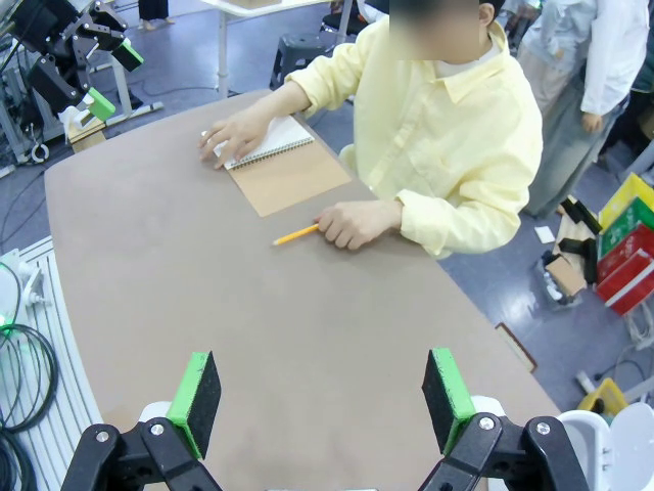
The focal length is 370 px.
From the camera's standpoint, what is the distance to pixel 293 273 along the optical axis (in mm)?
591

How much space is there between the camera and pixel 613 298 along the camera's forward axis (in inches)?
68.41

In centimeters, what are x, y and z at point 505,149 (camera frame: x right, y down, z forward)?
(30.6, -18.3, 57.6)

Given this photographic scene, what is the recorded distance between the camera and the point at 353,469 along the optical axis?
0.432 meters

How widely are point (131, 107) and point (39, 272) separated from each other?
191.0 cm

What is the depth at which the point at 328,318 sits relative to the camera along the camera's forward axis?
0.555m

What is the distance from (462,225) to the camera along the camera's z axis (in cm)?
62.3

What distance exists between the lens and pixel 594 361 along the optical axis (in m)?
1.572

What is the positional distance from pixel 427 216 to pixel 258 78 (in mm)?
2351

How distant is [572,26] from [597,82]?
0.262 meters

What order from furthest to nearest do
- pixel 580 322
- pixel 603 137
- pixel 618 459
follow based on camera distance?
1. pixel 580 322
2. pixel 603 137
3. pixel 618 459

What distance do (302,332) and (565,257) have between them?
2004 millimetres

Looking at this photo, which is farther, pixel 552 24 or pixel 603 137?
pixel 603 137

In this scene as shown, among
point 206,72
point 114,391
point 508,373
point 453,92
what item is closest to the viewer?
point 114,391

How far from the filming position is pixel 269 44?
9.372 feet

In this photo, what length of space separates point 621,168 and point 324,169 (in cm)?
368.1

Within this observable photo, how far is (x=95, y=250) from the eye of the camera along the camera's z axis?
559 millimetres

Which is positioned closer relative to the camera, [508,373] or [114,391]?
[114,391]

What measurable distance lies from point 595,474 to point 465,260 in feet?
5.070

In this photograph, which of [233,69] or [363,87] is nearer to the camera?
[363,87]

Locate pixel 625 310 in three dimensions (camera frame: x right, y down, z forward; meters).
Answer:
(1.817, 0.335, 1.730)

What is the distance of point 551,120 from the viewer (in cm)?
156.3

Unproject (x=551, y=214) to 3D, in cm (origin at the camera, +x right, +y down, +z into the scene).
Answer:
(139.7, -25.9, 203.1)
